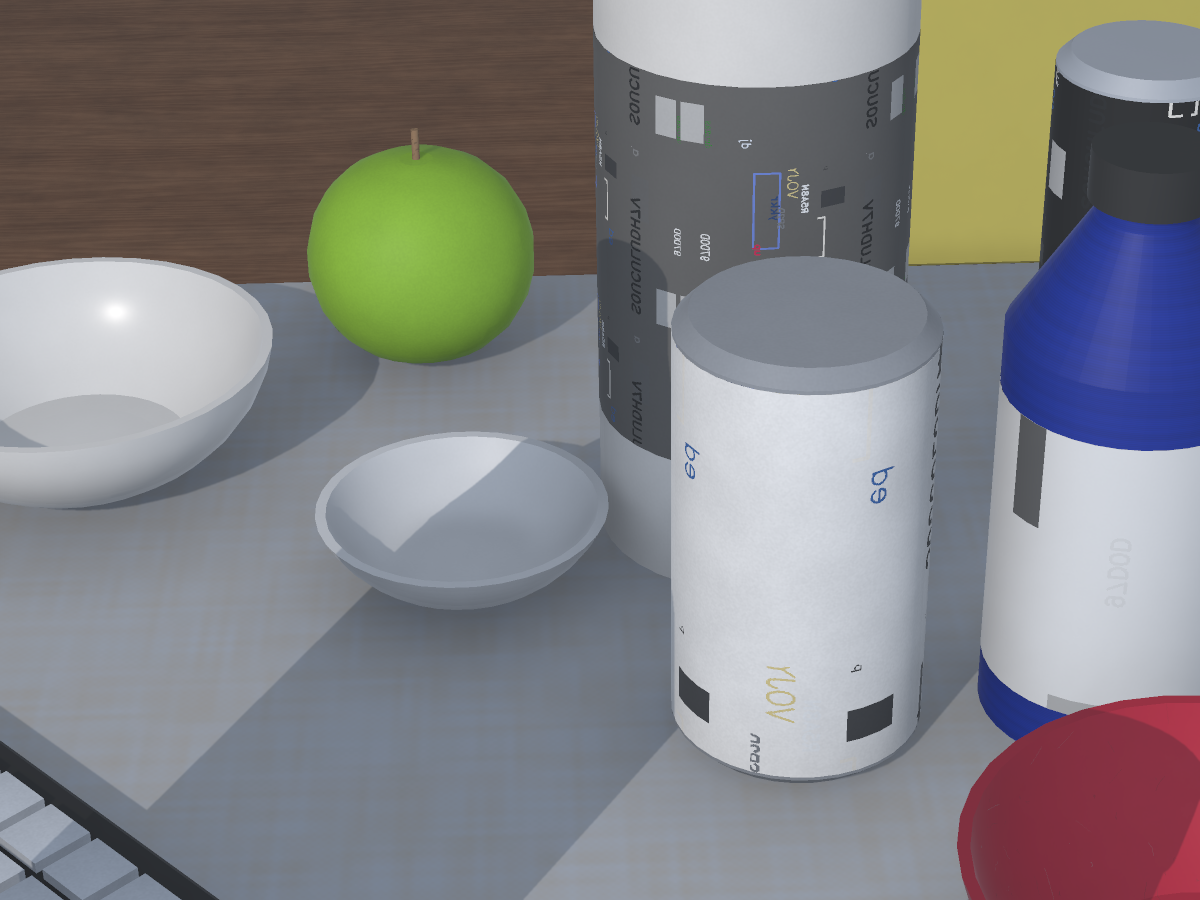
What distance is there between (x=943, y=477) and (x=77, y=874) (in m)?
0.306

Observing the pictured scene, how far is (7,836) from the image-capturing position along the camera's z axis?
627 mm

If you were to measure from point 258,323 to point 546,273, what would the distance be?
179.2cm

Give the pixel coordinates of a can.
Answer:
[801, 514]

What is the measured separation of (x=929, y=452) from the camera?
0.633 metres

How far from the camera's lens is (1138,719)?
0.625m

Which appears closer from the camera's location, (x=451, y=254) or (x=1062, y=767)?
(x=1062, y=767)

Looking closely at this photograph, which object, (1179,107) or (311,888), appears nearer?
(311,888)

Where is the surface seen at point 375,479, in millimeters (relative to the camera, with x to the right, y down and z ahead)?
(-66, 9, 768)

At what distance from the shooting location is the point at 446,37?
3.134 m

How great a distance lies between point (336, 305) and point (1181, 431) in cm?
31.3

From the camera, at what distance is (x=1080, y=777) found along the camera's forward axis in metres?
0.622

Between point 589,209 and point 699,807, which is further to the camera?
point 589,209

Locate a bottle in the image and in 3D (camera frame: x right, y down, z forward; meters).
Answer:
(1101, 450), at (0.121, 0.000, 0.624)

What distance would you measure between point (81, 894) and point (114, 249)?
2.102 metres

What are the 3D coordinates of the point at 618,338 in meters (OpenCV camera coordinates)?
(0.005, -0.031, 0.726)

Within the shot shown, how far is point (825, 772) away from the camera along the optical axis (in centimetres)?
66.1

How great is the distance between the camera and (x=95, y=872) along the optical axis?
61.5 cm

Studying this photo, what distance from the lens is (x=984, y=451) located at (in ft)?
2.650
